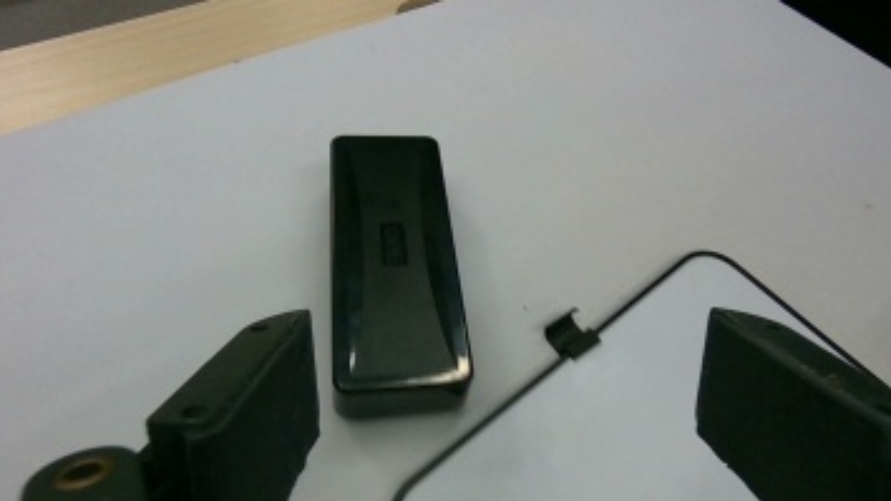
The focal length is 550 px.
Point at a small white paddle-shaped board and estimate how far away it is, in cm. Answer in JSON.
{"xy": [635, 454], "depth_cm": 21.1}
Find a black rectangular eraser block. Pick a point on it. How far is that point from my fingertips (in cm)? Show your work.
Where the fingertips would meet: pixel (512, 338), depth: about 11.4 cm
Black rectangular eraser block: pixel (393, 273), depth: about 21.3 cm
Forward = object depth - fingertip depth = 21.3 - 11.4 = 9.9 cm
Right of the fingertips: about -3.8 cm
Down from the fingertips: about -1.9 cm
Total distance = sqrt(forward^2 + right^2 + down^2) = sqrt(9.9^2 + (-3.8)^2 + (-1.9)^2) = 10.8 cm
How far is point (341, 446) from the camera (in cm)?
20.2
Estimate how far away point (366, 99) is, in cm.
30.8
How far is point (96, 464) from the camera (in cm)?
6.3
